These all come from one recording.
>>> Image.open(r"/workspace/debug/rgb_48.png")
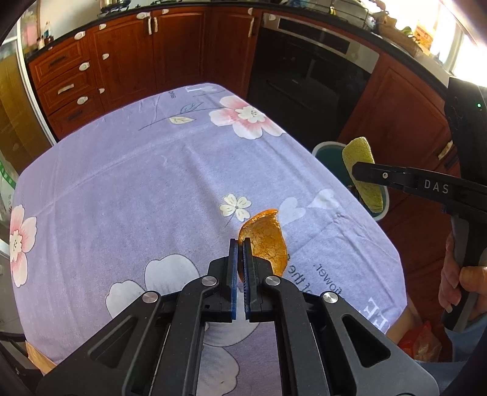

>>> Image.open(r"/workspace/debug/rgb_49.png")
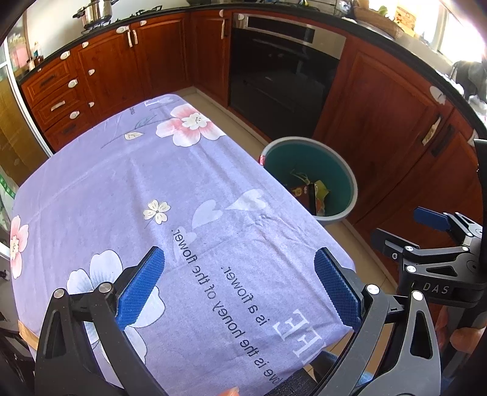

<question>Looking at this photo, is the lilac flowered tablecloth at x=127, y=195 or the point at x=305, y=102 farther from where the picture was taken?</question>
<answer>point at x=305, y=102</answer>
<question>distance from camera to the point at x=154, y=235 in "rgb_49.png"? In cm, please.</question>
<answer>22.9</answer>
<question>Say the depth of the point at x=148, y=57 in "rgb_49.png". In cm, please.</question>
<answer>90.6</answer>
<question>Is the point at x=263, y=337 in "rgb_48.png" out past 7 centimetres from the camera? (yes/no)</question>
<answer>Yes.</answer>
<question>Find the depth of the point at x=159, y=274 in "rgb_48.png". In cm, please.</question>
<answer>17.6</answer>
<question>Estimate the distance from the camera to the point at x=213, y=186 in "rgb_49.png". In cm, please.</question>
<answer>27.9</answer>
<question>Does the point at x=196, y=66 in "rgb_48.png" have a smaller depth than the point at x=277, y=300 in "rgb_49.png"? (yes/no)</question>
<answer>No.</answer>
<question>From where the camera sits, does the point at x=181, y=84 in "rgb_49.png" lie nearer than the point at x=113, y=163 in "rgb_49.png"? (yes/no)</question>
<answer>No.</answer>
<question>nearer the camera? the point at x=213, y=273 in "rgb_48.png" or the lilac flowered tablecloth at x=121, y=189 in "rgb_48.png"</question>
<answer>point at x=213, y=273 in "rgb_48.png"</answer>
